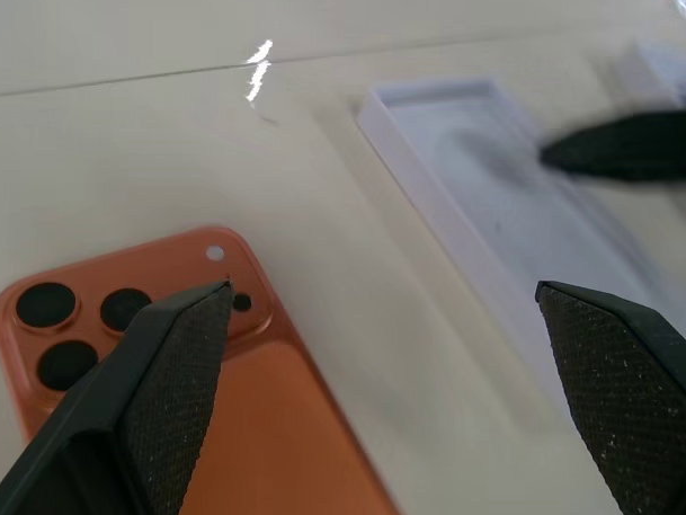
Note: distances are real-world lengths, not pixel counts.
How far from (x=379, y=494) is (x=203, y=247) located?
0.091 metres

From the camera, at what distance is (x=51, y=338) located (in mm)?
113

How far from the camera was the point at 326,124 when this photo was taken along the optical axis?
0.210m

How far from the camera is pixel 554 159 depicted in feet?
0.688

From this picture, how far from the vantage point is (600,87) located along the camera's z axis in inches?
12.84

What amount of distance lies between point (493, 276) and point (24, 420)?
162mm

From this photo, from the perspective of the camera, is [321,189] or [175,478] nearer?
[175,478]

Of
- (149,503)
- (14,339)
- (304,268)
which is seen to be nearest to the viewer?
(149,503)

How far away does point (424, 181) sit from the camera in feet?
0.647

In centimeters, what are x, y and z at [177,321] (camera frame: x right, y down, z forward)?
(-2.7, 1.1, 7.2)

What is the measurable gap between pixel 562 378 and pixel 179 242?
114 mm

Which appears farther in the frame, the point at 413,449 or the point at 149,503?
the point at 413,449

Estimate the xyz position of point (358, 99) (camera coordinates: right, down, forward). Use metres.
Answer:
(0.008, -0.081, 0.227)

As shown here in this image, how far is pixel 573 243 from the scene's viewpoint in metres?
0.219

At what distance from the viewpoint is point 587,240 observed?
0.223m

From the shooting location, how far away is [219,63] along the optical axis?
0.209 metres

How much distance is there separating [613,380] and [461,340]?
0.328ft

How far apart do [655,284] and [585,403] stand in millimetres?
184

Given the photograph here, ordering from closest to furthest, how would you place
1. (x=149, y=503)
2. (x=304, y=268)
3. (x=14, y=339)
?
1. (x=149, y=503)
2. (x=14, y=339)
3. (x=304, y=268)

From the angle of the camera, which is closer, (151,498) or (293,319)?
(151,498)

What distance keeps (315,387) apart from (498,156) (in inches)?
6.45

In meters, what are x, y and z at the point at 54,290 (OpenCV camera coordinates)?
(-0.078, 0.009, 0.120)

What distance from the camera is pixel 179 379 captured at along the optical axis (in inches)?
2.81
